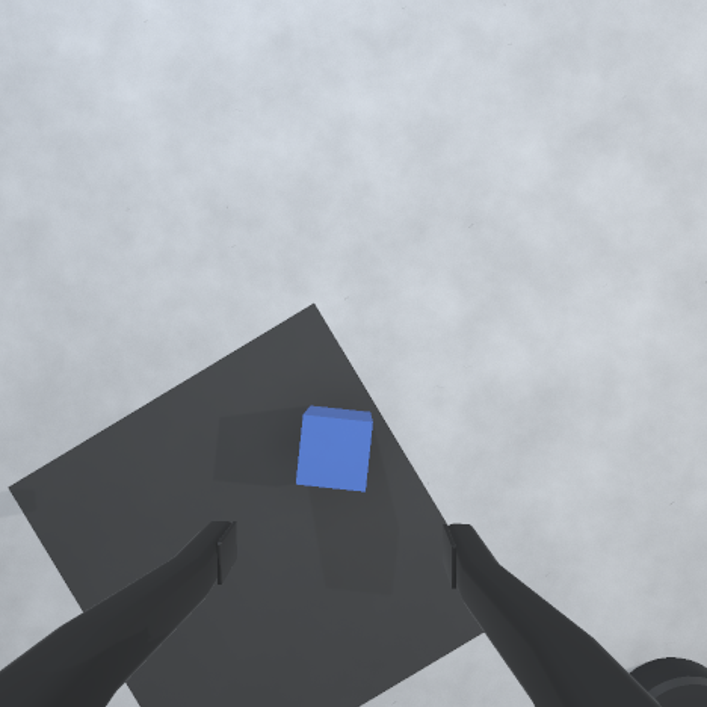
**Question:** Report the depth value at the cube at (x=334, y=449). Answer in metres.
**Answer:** 0.257

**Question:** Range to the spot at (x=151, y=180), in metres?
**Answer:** 0.298

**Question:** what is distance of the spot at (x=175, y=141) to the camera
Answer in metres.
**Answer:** 0.298

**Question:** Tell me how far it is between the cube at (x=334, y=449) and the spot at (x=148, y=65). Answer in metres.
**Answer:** 0.292

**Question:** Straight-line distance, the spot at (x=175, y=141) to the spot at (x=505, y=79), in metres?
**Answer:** 0.233

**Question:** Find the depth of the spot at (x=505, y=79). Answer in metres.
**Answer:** 0.297

